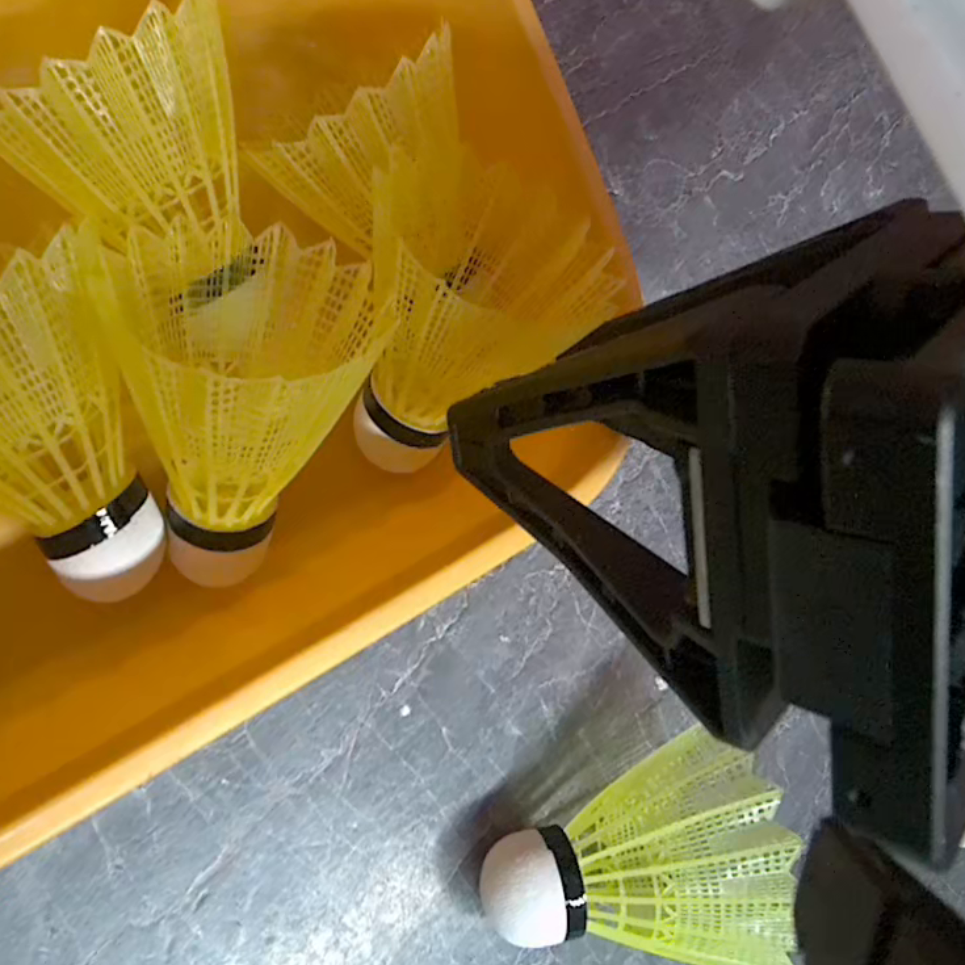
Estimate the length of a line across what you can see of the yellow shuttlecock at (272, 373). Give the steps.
Actual span ≈ 5.3 cm
Edges: (142, 414), (382, 339)
Span in pixels = √((382 − 142)² + (414 − 339)²) = 251 px
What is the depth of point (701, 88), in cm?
35.1
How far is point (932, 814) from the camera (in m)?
0.110
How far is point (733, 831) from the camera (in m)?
0.235
